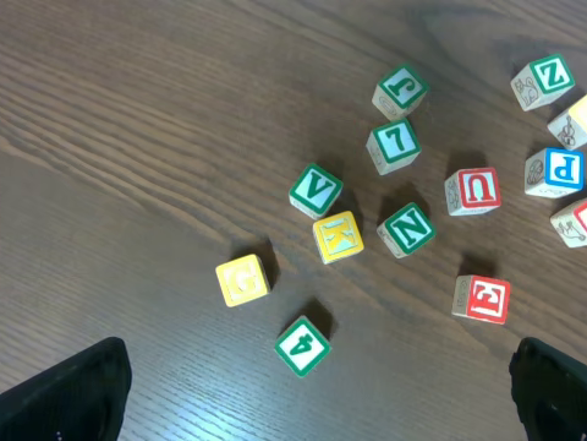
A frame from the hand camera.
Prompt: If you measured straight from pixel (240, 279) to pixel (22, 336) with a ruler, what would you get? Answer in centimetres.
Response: 17.7 cm.

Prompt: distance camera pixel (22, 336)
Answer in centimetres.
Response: 31.2 cm.

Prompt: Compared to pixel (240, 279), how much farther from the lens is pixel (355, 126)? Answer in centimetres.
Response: 4.9 cm.

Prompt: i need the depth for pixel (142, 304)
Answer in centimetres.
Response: 31.3 cm.

